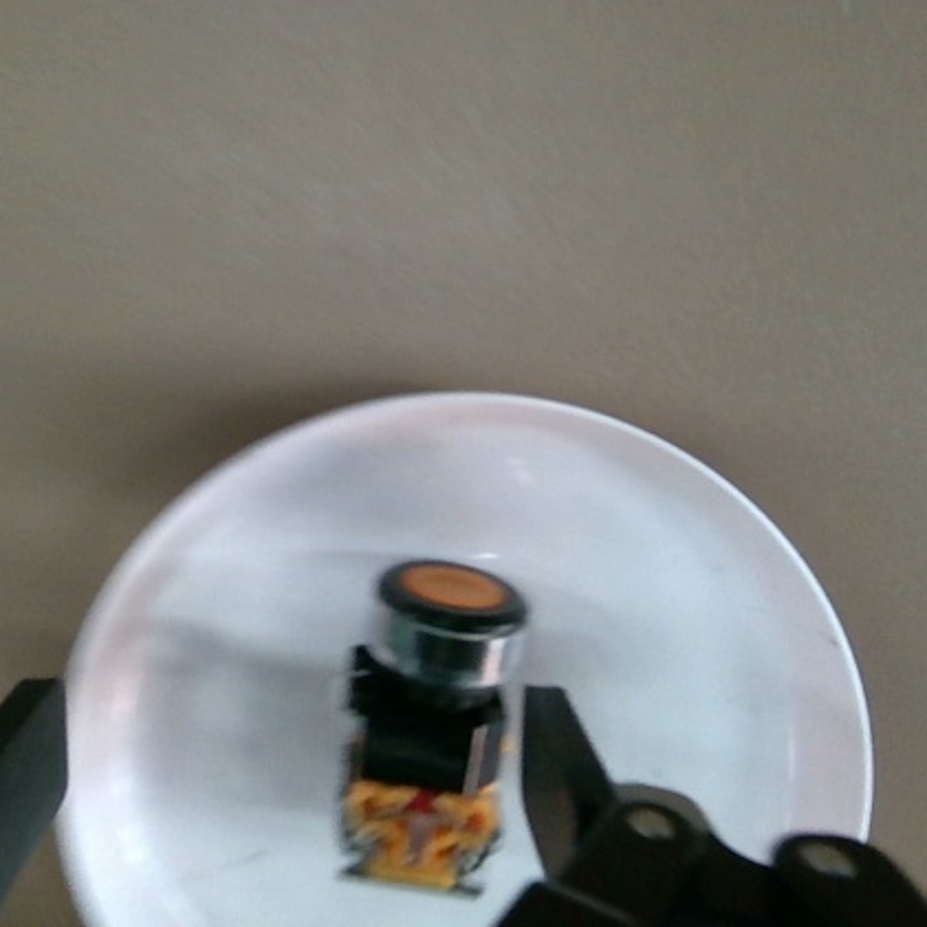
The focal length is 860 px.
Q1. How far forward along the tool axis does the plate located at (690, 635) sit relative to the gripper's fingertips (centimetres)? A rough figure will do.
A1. 4 centimeters or so.

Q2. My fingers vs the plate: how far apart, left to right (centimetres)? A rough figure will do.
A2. Roughly 9 centimeters to the right.

